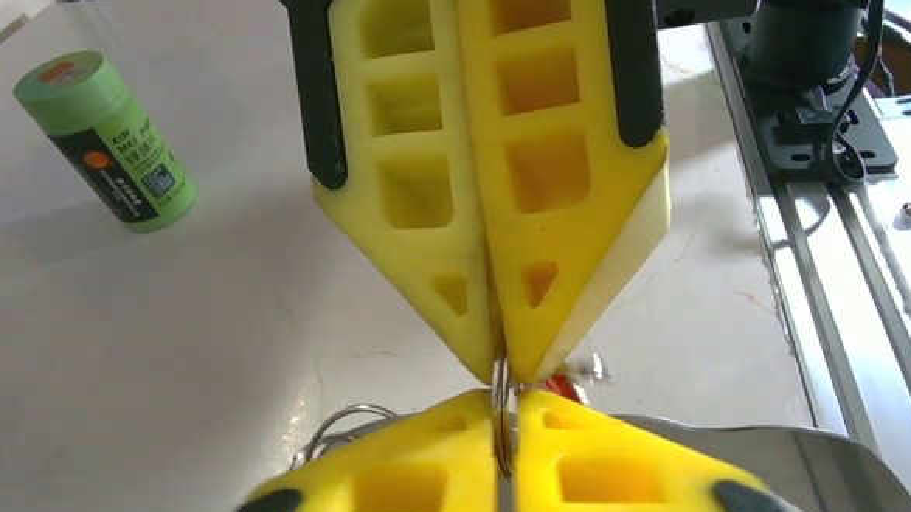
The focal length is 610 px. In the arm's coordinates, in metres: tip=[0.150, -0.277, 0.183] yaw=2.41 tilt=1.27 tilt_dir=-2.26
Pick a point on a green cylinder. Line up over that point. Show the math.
Green cylinder: at (73, 95)
Spot straight below the gripper: (507, 423)
Gap right in the image ≈ -0.242 m
Gap up in the image ≈ 0.230 m
Image right, in the arm's axes = (cos(yaw), sin(yaw)) = (cos(2.41), sin(2.41)) = (-0.744, 0.668)
Image up, in the arm's axes = (-sin(yaw), cos(yaw)) = (-0.668, -0.744)
Move = gap right × image right + gap up × image up = -0.242 × (-0.744, 0.668) + 0.230 × (-0.668, -0.744) = (0.026, -0.333) m
Target = tip + move = (0.150, -0.277) + (0.026, -0.333) = (0.176, -0.610) m
Length of the move = √(0.026² + (-0.333)²) = 0.334 m
Lined up to begin with (within 0.02 m)? 0.334 ≥ 0.02, so no
